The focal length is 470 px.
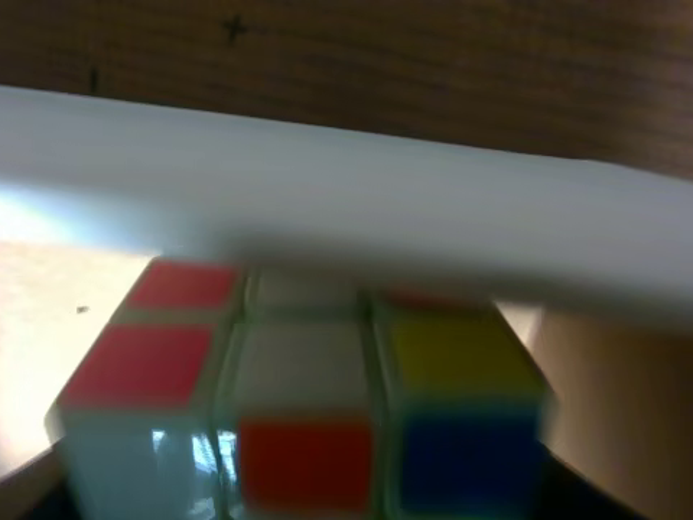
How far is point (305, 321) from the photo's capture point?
0.072 meters

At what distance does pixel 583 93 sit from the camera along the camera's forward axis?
0.387ft

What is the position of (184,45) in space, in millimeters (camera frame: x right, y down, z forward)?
(-40, -53, 112)

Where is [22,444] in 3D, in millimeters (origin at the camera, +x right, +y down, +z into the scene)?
(-107, 61, 146)

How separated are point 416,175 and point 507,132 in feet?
0.095

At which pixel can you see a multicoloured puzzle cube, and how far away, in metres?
(303,390), 0.059 metres

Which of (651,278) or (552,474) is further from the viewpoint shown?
(651,278)

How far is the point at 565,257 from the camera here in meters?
0.102

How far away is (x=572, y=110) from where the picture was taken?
0.391 ft

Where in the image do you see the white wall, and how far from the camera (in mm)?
(311, 188), 99 mm

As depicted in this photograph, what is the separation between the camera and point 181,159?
99 millimetres

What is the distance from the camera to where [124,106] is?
0.372 ft

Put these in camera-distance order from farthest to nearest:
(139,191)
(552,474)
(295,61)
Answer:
(295,61)
(139,191)
(552,474)

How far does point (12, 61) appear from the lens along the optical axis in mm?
112

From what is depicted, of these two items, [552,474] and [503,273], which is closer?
[552,474]

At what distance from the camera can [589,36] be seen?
0.375 ft

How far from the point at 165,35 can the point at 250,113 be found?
2.8 centimetres

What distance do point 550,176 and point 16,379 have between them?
165 mm

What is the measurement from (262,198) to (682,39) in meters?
0.105
